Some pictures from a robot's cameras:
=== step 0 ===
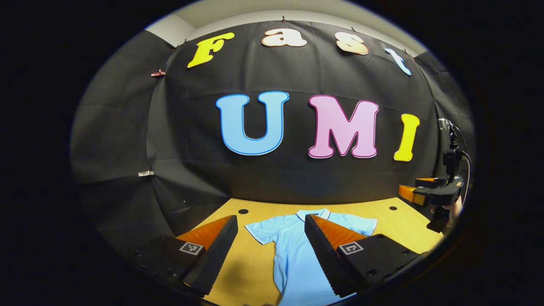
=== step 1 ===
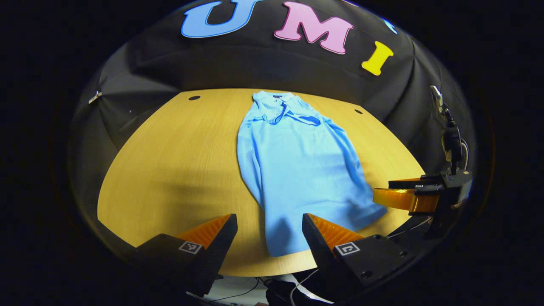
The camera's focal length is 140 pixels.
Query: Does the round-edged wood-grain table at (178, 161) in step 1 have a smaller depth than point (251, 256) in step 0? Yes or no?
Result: yes
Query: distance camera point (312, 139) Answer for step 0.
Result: about 0.559 metres
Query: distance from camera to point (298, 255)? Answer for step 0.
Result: about 0.308 metres
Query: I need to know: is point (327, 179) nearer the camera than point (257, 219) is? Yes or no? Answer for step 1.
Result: no
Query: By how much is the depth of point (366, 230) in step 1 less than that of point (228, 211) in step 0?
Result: 0.449 metres
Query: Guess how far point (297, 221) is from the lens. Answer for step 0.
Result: about 0.543 metres
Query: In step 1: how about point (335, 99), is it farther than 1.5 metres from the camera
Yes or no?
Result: no
